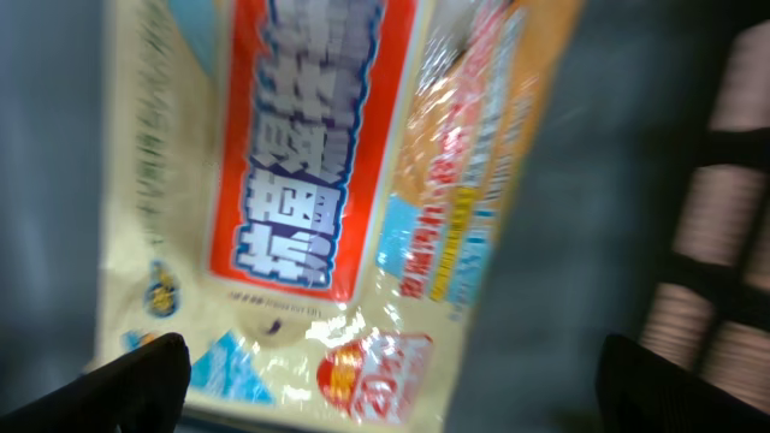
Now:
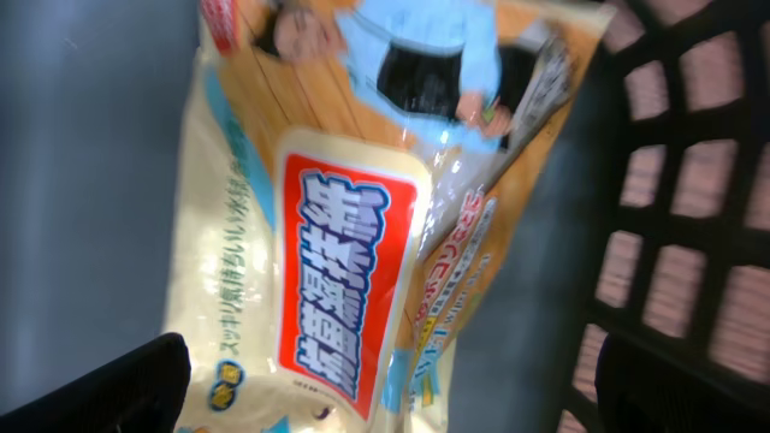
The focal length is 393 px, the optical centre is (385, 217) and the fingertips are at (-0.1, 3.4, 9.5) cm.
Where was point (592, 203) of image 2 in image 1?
[702, 2]
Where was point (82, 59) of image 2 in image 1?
out of view
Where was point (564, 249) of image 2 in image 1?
[668, 72]
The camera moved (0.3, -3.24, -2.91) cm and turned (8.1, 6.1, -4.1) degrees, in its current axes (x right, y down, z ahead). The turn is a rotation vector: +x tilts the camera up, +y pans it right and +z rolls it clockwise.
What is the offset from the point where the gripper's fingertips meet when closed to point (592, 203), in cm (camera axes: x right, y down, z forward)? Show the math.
In image 1: (702, 2)
Lens distortion: small
With the camera's turn undone = (702, 2) rotated by (-8.1, -6.1, 4.1) degrees = (634, 100)
Parallax in y = 100 - 203 = -103 px
Pixels from centre = 100 - 217 = -117 px
Depth = (focal length * move down - pixels from centre * move ahead) / parallax = (393 * (-3.24) - (-117) * (-2.91)) / (-103) = (-1273.32 - 340.47) / (-103) = -1613.79 / (-103) = 15.7 cm
Right of the camera = (x - centre x) * depth / focal length = (592 - 385) * 15.7 / 393 = 8.3 cm
Down from the camera = (y - centre y) * depth / focal length = (203 - 217) * 15.7 / 393 = -0.6 cm
From the fingertips = (right, down, depth) - fingertips = (8.3, -0.6, 15.7) - (-0.1, 3.4, 9.5) = (8.4, -4.0, 6.2) cm
If I closed now, would that point be between the fingertips? no
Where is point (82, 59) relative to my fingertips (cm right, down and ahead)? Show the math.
In image 1: out of view, so can't triangulate
Estimated depth ~ 14.1 cm
Right of the camera ~ -11.1 cm
Down from the camera ~ -5.8 cm
From the fingertips = (right, down, depth) - fingertips = (-11.1, -5.8, 14.1) - (-0.1, 3.4, 9.5) = (-11.0, -9.2, 4.6) cm
If I closed now, would that point be between the fingertips? no
